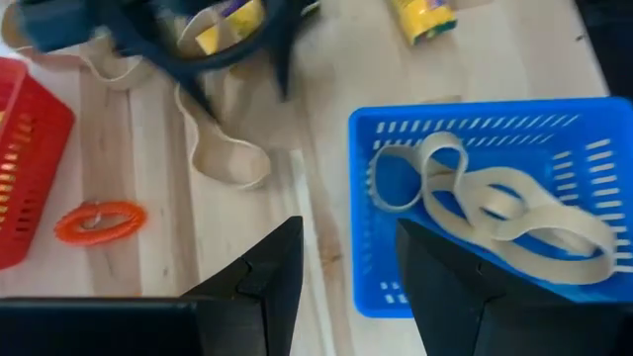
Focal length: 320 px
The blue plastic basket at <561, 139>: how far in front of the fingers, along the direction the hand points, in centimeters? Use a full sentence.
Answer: Looking down the gripper's axis, the fingertips are behind the blue plastic basket at <561, 139> by 10.4 cm.
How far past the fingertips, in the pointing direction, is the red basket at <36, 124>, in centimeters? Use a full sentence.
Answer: Along where the gripper points, the separation between its tips and the red basket at <36, 124> is 13.0 cm.
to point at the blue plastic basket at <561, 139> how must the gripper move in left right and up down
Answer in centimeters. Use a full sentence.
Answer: To aim the arm at the blue plastic basket at <561, 139>, jog it 14.5 cm to the right and 1.0 cm up.
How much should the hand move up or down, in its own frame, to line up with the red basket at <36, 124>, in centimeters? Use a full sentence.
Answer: According to the wrist camera, the red basket at <36, 124> sits relative to the claw's center line at 1.6 cm up.
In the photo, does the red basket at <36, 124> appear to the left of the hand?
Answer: yes
